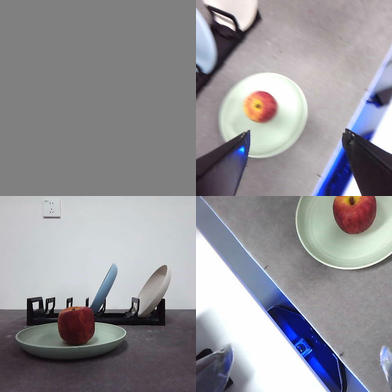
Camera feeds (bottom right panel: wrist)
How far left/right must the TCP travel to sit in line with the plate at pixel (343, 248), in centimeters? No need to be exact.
right: 6 centimetres
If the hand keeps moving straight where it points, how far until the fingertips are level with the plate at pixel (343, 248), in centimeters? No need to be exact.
30 centimetres
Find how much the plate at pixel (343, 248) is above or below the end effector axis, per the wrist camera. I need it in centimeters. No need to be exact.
up: 3 centimetres
